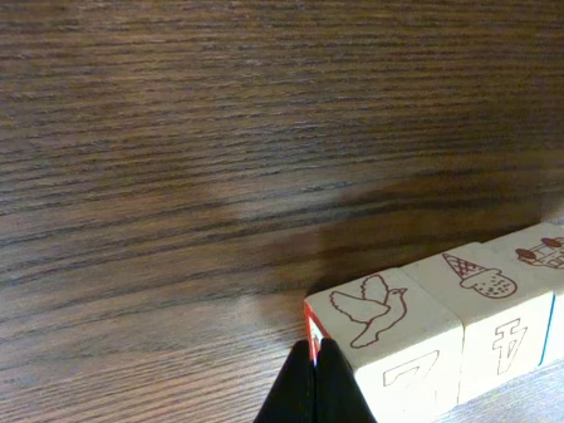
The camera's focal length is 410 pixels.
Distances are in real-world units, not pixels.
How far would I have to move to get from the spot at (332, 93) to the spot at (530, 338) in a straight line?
84 mm.

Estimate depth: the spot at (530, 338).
104 mm.

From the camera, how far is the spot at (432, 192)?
115 mm.

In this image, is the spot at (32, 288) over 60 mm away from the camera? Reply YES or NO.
YES.

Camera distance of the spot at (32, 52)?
75 mm.

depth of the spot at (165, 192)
92 mm.

